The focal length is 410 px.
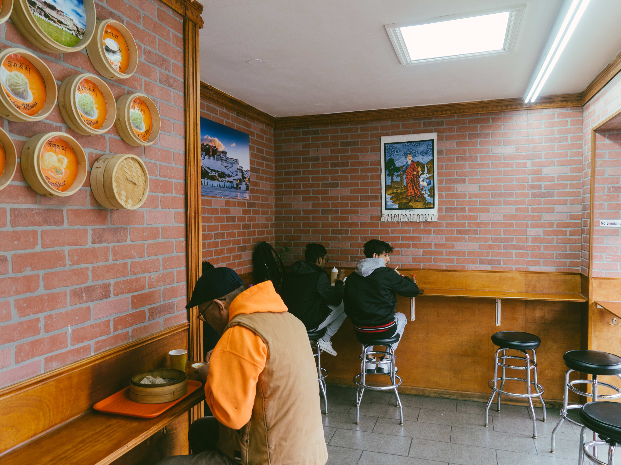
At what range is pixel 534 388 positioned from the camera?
366 cm

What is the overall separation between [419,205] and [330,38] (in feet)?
6.63

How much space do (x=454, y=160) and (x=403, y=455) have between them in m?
2.61

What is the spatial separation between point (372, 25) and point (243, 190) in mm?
1998

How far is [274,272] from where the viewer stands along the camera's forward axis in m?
4.13

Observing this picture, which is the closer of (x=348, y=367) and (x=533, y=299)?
(x=533, y=299)

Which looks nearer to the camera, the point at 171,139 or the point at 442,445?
the point at 171,139

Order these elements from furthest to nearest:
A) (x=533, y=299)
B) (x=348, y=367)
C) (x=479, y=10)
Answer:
(x=348, y=367), (x=533, y=299), (x=479, y=10)

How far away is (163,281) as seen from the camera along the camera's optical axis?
6.56ft

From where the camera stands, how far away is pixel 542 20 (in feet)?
7.37

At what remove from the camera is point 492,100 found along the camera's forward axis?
375cm

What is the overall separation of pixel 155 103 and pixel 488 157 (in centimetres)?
308

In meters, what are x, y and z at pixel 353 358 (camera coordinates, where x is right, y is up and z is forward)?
(0.44, -1.28, 4.12)

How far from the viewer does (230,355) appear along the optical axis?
4.76 feet

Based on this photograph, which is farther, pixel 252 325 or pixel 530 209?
pixel 530 209

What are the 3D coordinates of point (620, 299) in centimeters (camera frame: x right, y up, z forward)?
(252, -55, 330)

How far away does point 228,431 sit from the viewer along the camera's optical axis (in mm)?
1586

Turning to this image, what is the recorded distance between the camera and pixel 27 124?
53.4 inches

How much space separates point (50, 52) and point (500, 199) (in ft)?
11.9

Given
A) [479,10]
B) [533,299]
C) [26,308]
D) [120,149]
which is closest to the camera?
[26,308]

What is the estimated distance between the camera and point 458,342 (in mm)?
3838

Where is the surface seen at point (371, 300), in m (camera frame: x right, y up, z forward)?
(0.50, -0.56, 3.33)

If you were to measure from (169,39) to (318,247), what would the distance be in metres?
2.31
